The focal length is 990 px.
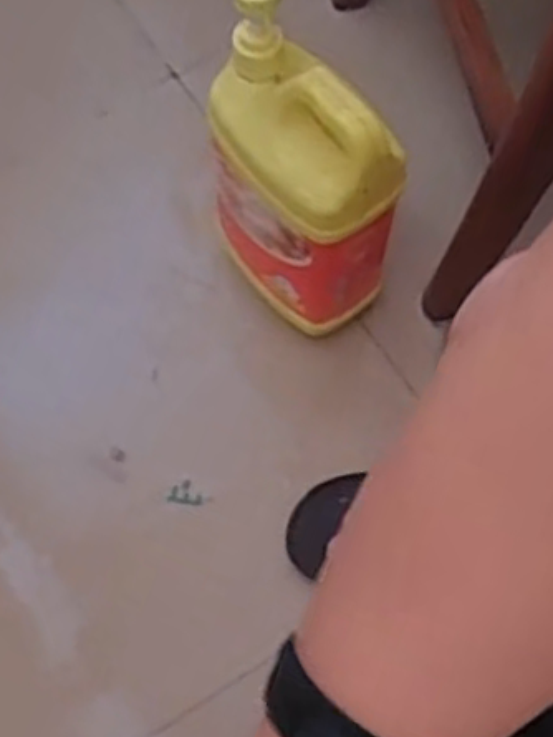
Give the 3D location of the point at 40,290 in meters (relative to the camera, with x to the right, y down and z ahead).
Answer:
(-0.198, -0.064, 0.833)

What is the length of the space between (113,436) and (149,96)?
1.071 ft

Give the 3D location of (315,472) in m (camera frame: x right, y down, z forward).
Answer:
(0.031, 0.083, 0.776)

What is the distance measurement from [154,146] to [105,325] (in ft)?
0.676

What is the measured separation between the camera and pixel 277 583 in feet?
2.483

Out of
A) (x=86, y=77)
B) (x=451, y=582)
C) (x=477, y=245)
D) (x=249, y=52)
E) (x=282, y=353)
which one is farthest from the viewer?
(x=86, y=77)

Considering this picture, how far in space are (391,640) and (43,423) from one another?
22.86 inches

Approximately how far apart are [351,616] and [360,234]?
47.3 centimetres

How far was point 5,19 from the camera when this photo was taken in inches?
45.49

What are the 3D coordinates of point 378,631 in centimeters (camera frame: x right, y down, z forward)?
(2.7, 6.9, 25.4)

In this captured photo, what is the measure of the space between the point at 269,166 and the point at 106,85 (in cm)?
33.1

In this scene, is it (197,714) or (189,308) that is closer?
(197,714)

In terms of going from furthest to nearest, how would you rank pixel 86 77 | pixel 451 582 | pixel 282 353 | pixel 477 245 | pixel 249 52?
pixel 86 77 → pixel 282 353 → pixel 477 245 → pixel 249 52 → pixel 451 582

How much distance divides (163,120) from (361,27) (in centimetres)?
21.9

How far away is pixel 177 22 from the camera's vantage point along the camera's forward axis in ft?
3.111

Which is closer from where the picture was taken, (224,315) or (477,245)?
(477,245)

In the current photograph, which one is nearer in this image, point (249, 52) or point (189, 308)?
point (249, 52)

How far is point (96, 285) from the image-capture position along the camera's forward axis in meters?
0.842

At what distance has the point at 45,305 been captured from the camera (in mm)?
830

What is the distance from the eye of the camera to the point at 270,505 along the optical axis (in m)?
0.772

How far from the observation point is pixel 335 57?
3.409 feet

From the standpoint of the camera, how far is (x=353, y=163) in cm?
62.9

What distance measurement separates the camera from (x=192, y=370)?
81.5cm
